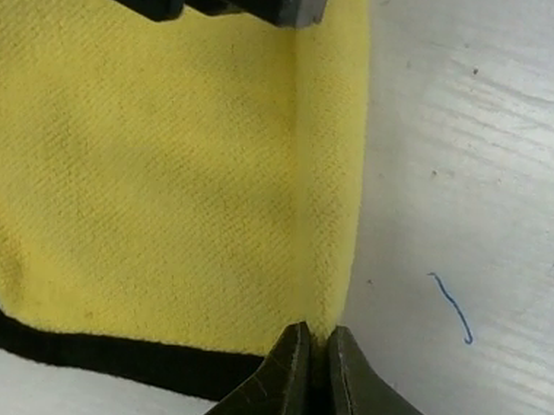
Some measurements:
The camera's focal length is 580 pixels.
(1) What's the depth to the towel @ x=139, y=162? I need it in cm. Leave out the unit.
Solution: 17.2
(2) Distance between the spot at x=480, y=233 and the towel @ x=139, y=162 please
I need it in cm. Leave out the unit.
Solution: 10.0
(3) How much distance separates the camera from the spot at x=13, y=140? I need it in cm. Leave out the unit.
Solution: 18.2
(4) Give the depth of the spot at x=111, y=166 relative to the camera. I need it in cm. Leave out the unit.
Solution: 17.4
(5) Estimate the camera's range to the spot at x=531, y=38. I need it in cm. Leave out the unit.
Solution: 15.7
(6) does the spot at x=258, y=178 exceed 7 cm in distance from the camera
Write 1 for yes and 0 for no.
Solution: 1
